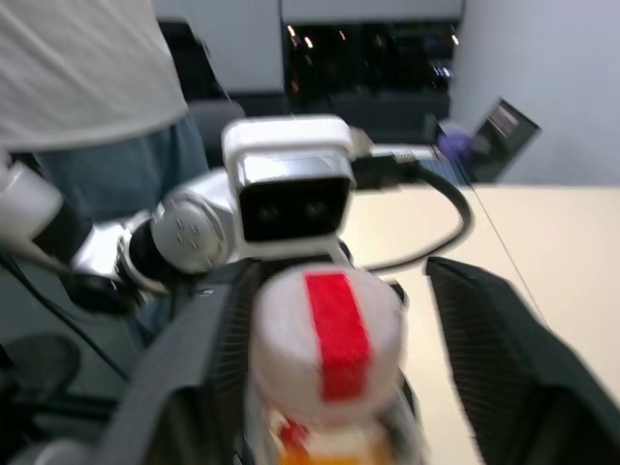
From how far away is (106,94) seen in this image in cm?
72.4

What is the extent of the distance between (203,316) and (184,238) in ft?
0.599

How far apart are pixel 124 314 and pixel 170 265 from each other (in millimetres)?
70

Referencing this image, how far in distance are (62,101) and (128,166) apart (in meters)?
0.166

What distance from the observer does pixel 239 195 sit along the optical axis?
0.125 meters

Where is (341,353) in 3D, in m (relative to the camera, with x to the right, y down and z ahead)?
(0.007, 0.026, 0.081)

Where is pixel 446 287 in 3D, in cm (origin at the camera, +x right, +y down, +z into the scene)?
(3.4, 1.3, 9.3)

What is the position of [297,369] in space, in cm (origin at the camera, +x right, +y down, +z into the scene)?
(-0.3, 3.0, 8.3)

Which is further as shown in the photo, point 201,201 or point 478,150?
point 478,150

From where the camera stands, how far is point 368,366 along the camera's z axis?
3.25 inches

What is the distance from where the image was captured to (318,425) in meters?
0.091

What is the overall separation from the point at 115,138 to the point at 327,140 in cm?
76.5

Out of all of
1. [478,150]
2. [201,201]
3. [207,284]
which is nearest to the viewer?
[207,284]

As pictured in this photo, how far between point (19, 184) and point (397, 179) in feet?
0.871

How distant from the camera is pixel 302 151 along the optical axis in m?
0.126

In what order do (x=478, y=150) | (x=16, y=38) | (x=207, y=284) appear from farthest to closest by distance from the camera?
1. (x=478, y=150)
2. (x=16, y=38)
3. (x=207, y=284)

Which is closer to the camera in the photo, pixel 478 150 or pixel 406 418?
pixel 406 418

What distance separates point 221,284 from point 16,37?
759mm

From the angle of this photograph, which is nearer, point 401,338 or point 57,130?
point 401,338

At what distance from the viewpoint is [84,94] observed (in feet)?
2.282

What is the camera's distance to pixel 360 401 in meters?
0.088

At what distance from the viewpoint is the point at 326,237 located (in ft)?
0.508

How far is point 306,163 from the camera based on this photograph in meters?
0.124
